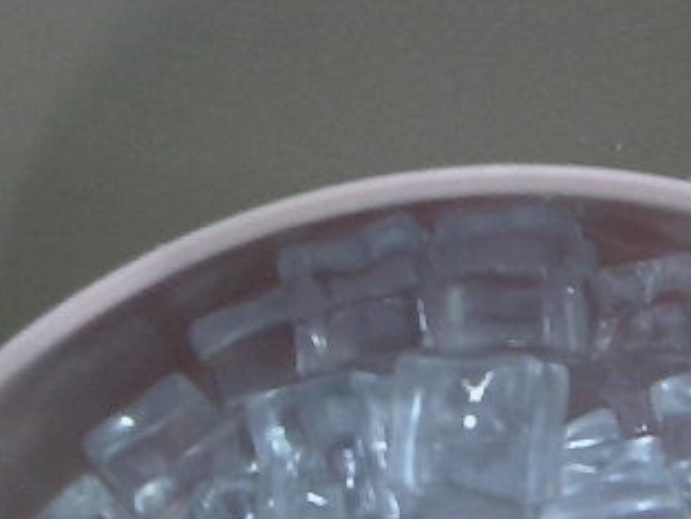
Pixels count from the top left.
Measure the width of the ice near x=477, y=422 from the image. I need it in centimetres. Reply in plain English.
A grasp on the ice near x=477, y=422 requires a jaw opening of about 2.8cm.
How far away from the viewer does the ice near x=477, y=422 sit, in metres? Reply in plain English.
From the viewpoint of this photo, the ice near x=477, y=422 is 0.165m away.
